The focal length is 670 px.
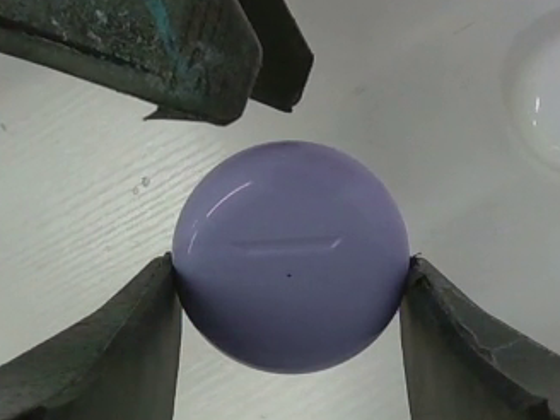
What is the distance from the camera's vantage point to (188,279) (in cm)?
13.3

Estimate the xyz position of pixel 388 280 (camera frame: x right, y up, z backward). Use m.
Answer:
(0.022, -0.014, -0.133)

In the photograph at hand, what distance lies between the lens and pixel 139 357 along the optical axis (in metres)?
0.100

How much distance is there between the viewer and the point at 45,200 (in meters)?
0.271

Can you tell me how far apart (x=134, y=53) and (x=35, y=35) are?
0.014 meters

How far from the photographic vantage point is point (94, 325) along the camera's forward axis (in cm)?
10.4

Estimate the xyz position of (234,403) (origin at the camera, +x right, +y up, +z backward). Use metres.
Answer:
(-0.017, -0.072, -0.251)

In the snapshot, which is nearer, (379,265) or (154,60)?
(154,60)

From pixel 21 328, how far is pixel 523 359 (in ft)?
0.751

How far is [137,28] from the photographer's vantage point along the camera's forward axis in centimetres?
9.1

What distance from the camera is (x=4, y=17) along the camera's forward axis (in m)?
0.092

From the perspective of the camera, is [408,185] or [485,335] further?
[408,185]

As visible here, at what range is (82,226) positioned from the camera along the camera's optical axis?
268mm

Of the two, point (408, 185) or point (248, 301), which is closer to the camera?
point (248, 301)

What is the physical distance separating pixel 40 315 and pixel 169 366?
0.165m

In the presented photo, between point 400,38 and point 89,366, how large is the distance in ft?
0.632

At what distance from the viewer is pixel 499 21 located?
0.239m
